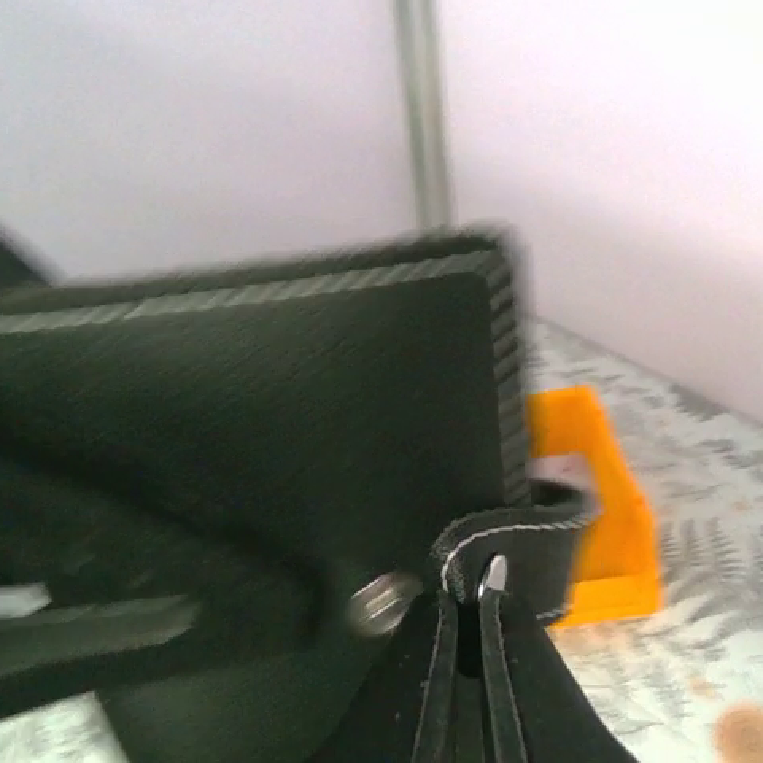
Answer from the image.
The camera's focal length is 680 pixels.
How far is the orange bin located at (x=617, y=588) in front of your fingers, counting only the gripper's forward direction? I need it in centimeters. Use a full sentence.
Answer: Looking down the gripper's axis, the fingertips are behind the orange bin by 29.8 cm.
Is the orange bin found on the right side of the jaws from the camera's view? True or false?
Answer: True
